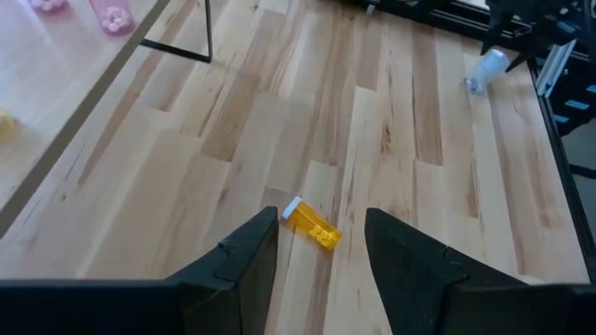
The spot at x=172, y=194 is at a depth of 0.32 meters.
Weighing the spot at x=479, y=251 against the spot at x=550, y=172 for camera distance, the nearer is the spot at x=479, y=251.
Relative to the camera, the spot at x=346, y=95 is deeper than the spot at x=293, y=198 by 0.09 meters.
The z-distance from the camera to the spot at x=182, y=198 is 0.31 meters.
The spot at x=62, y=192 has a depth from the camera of 0.30 meters.
